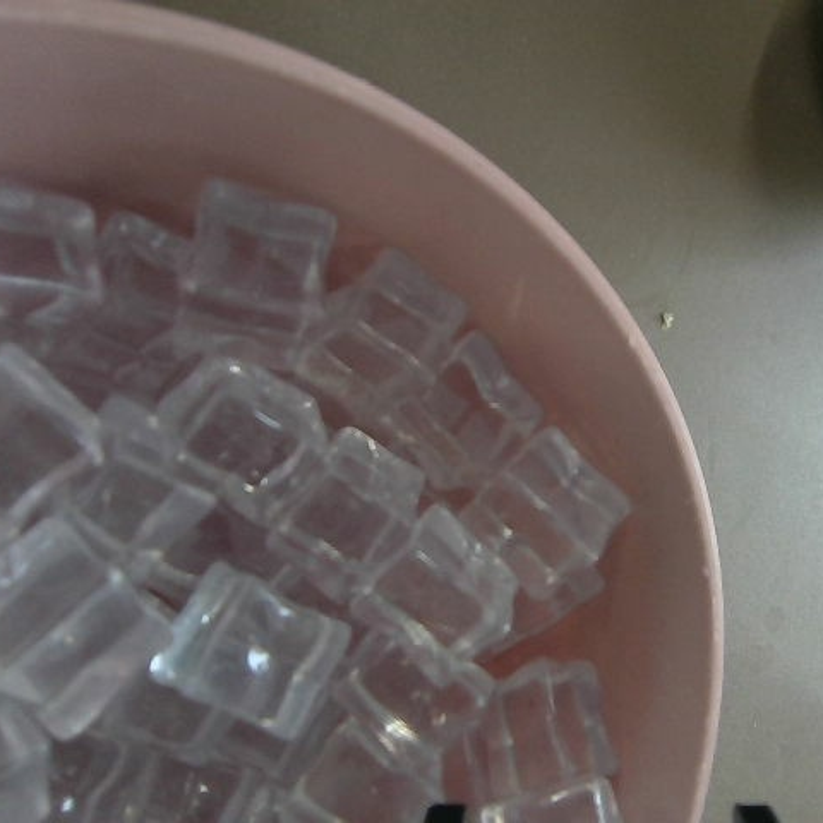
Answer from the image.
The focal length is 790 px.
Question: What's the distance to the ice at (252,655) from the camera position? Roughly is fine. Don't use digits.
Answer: fourteen centimetres

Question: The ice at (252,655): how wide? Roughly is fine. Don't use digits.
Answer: two centimetres

